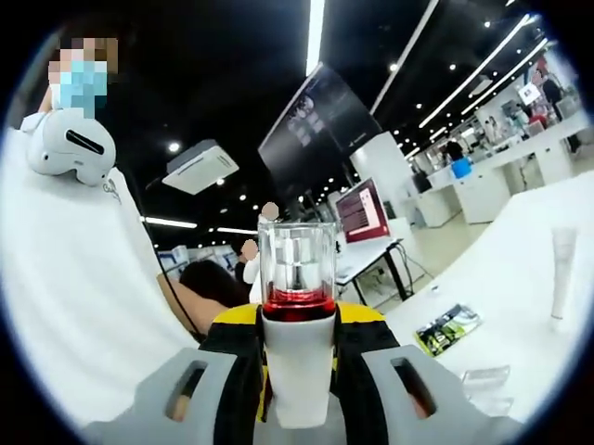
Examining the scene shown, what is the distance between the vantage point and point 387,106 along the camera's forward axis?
11.416 feet

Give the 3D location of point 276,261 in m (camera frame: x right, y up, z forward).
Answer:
(-0.010, -0.018, 0.083)

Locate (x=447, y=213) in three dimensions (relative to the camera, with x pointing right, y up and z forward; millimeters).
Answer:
(2929, 112, 3052)

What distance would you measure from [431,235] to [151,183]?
16.306 ft

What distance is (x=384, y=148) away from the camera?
4456 millimetres

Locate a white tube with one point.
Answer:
(561,269)

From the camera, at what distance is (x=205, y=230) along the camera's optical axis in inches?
208.58

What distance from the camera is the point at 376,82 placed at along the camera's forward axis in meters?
2.523

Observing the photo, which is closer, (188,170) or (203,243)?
(188,170)

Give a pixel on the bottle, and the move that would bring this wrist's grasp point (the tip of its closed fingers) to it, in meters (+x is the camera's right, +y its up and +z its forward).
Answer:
(297, 357), offset (-0.012, -0.014, -0.046)

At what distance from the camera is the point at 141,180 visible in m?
2.286

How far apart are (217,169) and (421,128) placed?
18.188 ft

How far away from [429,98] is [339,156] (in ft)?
16.571

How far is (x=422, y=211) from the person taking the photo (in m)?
3.466

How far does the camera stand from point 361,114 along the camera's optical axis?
0.544 m

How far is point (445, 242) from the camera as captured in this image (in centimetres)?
241.3

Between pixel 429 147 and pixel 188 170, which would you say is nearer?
pixel 188 170

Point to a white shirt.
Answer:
(65, 307)

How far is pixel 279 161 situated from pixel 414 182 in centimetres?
345.3

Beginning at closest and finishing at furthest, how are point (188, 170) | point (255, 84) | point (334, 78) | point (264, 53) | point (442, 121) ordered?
point (334, 78)
point (264, 53)
point (255, 84)
point (188, 170)
point (442, 121)

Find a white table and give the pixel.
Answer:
(530,278)

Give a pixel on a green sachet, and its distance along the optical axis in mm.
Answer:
[447,328], 293 mm
